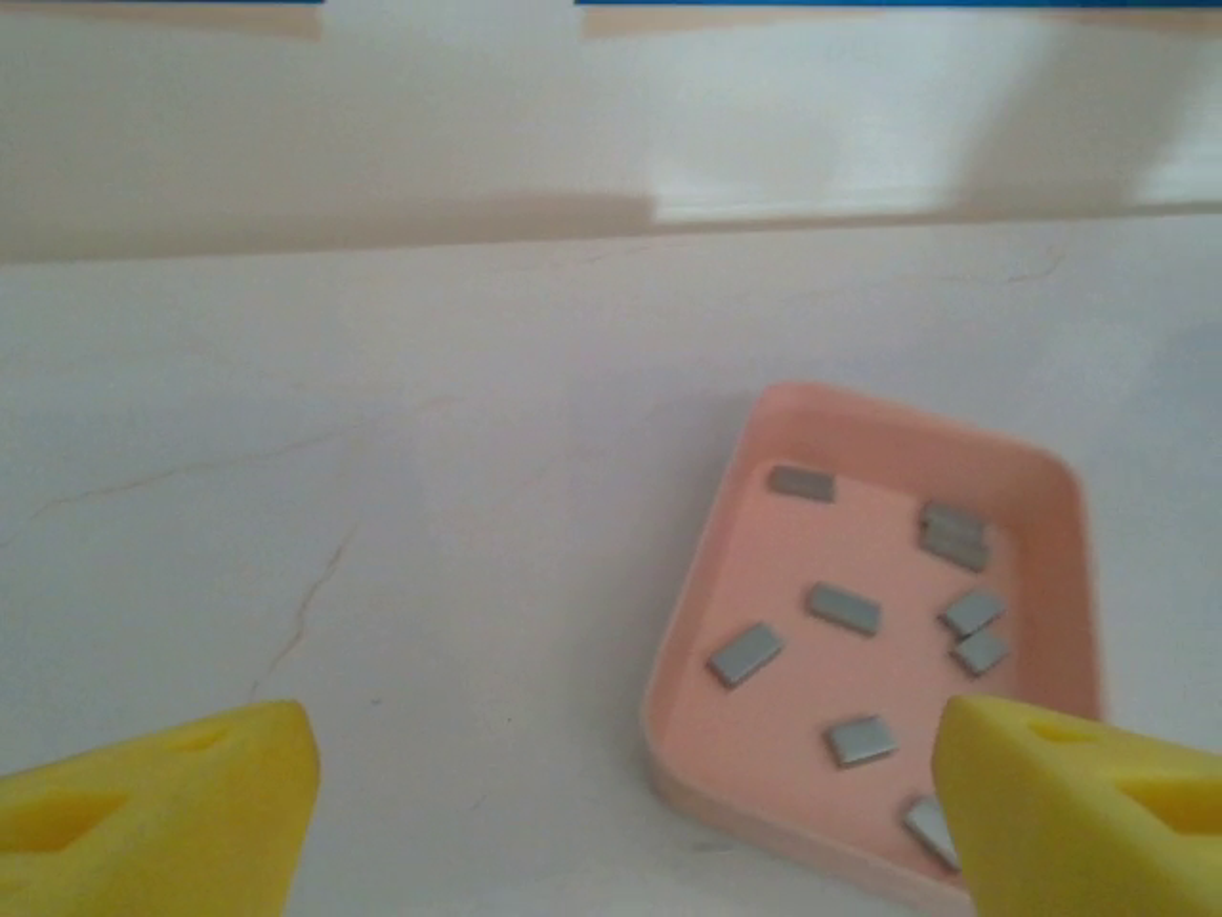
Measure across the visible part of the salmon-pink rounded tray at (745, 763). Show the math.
Actual size ≈ 13.3 cm
Opposite edges: (691, 571), (1079, 716)
Size in the image = sqrt((1079 - 691)^2 + (716 - 571)^2) = 414 px
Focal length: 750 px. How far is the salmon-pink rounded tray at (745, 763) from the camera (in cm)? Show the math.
Distance from the camera = focal length * actual size / size in the image = 750 * 13.3 / 414 = 24.1 cm
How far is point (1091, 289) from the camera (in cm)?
45.9
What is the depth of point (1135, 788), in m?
0.07
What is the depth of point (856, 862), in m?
0.20
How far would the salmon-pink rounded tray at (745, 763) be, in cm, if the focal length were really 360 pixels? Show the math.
Distance from the camera = focal length * actual size / size in the image = 360 * 13.3 / 414 = 11.6 cm
